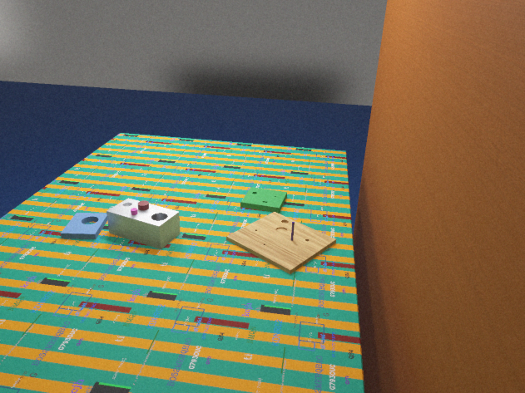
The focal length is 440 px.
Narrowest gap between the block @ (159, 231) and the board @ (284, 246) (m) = 0.104
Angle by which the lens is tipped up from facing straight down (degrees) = 64
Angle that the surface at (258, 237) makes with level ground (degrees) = 0
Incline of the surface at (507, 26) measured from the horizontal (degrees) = 90
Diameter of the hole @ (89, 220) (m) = 0.036
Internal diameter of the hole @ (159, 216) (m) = 0.035
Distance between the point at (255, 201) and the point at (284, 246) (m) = 0.202
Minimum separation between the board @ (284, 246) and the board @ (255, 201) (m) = 0.014
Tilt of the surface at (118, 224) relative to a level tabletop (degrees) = 90
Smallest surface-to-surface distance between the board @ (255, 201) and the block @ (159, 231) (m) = 0.183
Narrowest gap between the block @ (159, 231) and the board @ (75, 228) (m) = 0.020
